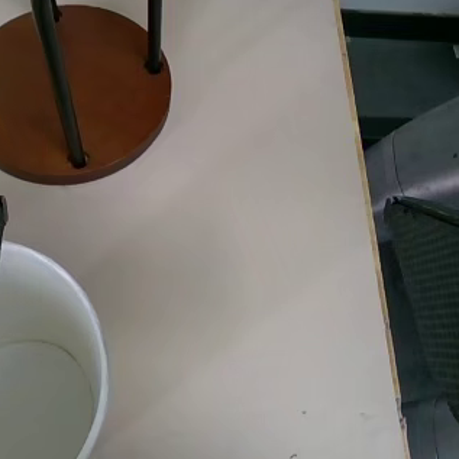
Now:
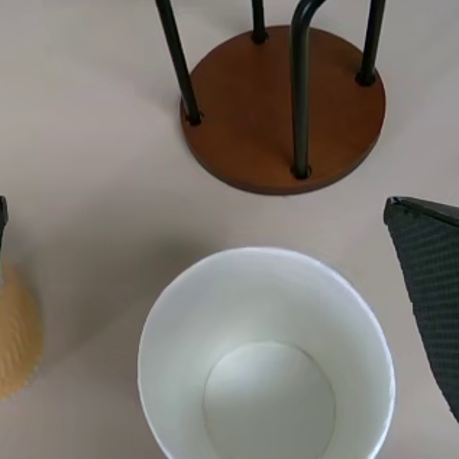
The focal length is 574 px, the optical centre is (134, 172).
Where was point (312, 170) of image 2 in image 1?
[89, 158]
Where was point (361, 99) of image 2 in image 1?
[149, 87]
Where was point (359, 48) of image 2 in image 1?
[147, 34]
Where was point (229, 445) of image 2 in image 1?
out of view
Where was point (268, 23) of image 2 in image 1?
[62, 2]
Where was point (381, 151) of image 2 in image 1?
[165, 140]
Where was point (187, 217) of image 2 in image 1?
out of view
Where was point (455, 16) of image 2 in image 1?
[245, 10]
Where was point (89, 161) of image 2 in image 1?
out of view
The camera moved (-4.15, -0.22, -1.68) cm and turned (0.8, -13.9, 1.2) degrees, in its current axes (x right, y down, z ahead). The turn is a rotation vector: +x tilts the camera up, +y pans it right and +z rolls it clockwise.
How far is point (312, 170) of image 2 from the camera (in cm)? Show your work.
Same point in image 1: (89, 158)
Lens distortion: small
Without the rotation = (89, 158) rotated by (-0.8, 13.9, -1.2) degrees = (229, 165)
Parallax in x = 229 - 312 = -83 px
Pixels from centre = 229 - 134 = 95 px
Depth = (focal length * move right - pixels from centre * move ahead) / parallax = (574 * (-4.15) - 95 * (-1.68)) / (-83) = (-2382.1 - (-159.6)) / (-83) = -2222.5 / (-83) = 26.8 cm
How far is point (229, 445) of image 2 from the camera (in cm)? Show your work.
Same point in image 1: out of view, so can't triangulate
Depth by eye ~ 23.5 cm
